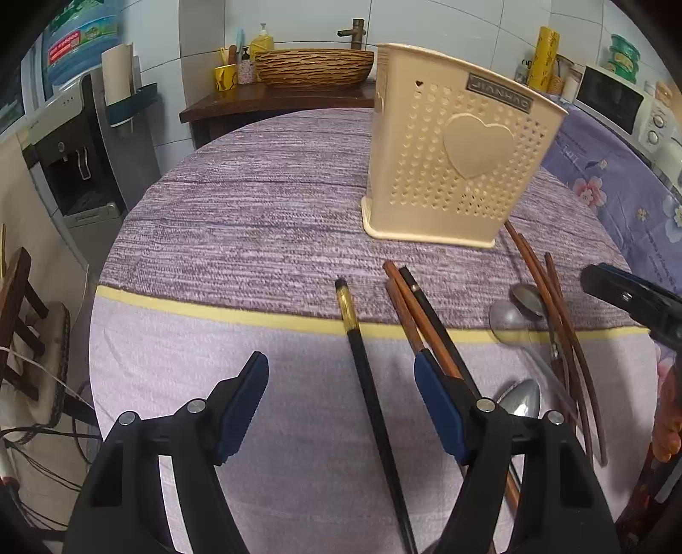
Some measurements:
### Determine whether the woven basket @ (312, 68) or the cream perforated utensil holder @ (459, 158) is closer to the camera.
The cream perforated utensil holder sits closer.

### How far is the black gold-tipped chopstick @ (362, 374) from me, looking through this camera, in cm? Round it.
About 15 centimetres from the camera.

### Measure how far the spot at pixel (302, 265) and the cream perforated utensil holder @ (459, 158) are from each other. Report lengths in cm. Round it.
Best guess: 14 centimetres.

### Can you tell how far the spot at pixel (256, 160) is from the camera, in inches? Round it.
It's about 12 inches away.

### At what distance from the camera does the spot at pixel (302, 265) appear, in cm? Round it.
The depth is 19 centimetres.

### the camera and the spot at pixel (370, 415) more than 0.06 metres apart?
yep

